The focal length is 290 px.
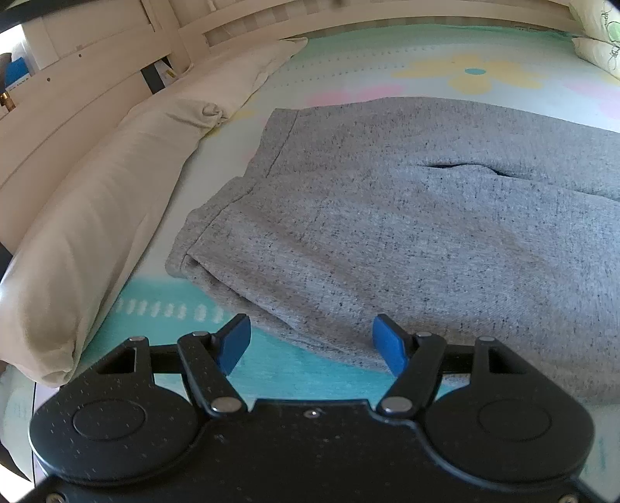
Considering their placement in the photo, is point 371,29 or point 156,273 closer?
point 156,273

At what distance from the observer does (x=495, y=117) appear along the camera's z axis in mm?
305

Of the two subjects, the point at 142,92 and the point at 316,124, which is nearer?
the point at 316,124

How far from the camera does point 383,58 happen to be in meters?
0.594

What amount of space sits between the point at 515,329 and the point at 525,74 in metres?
0.624

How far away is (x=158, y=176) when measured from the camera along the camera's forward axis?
14.16 inches

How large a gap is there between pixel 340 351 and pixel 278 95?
55.6cm

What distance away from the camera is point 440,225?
0.203 metres

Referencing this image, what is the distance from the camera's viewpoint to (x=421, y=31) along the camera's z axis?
0.759 meters

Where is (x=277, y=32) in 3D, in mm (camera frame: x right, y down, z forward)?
(-145, -887, 919)

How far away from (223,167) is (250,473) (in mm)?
401

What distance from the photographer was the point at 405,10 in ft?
2.620

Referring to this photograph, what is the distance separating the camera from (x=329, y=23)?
0.884 metres

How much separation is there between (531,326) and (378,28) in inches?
46.65

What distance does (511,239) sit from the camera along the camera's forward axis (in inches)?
7.47

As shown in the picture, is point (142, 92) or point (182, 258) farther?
point (142, 92)

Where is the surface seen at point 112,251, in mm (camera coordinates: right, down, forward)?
(-216, -1, 259)

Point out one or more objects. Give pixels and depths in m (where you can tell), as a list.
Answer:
- headboard (78, 77)
- cream pillow (97, 216): 0.252 m
- bed (387, 50): 0.645 m
